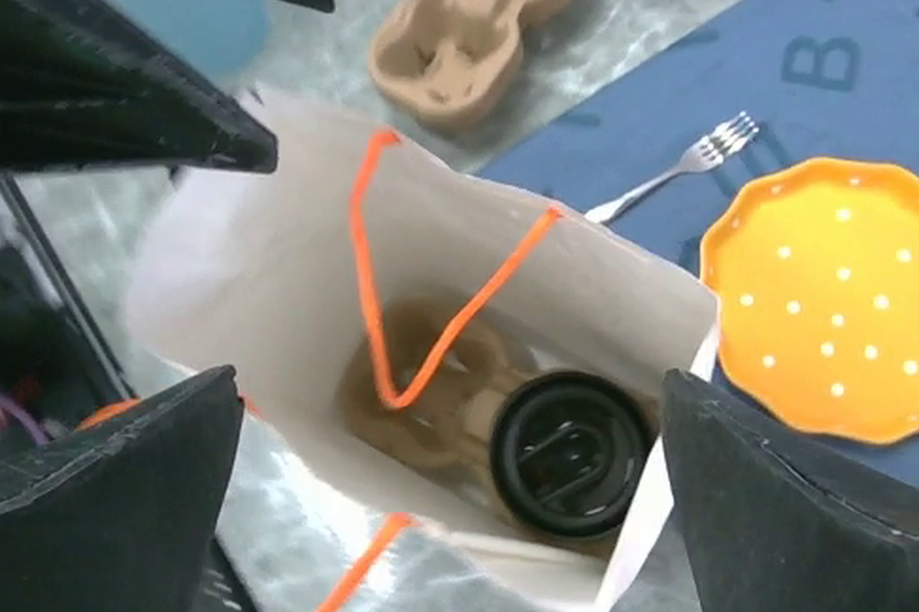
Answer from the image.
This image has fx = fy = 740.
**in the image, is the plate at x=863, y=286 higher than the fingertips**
Yes.

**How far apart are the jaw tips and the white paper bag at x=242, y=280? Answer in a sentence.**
From the fingertips, the distance to the white paper bag at x=242, y=280 comes to 21.6 cm.

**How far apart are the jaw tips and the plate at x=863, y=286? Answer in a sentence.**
From the fingertips, the distance to the plate at x=863, y=286 comes to 44.2 cm.

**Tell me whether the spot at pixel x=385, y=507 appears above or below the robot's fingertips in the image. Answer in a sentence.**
In the image, the spot at pixel x=385, y=507 is below the robot's fingertips.

